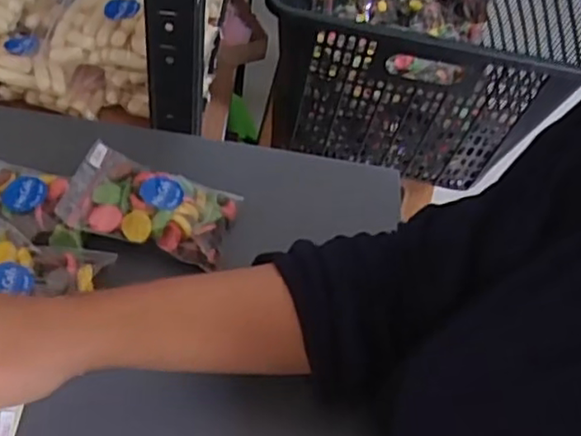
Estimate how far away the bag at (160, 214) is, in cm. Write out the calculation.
Opposite edges: (68, 180), (222, 242)
Physical size ~ 11.3 cm
Size in pixels = sqrt((222 - 68)**2 + (242 - 180)**2) = 166 px
Focal length ~ 650 px
Depth = focal length * physical size / size in pixels = 650 * 11.3 / 166 = 44.2 cm
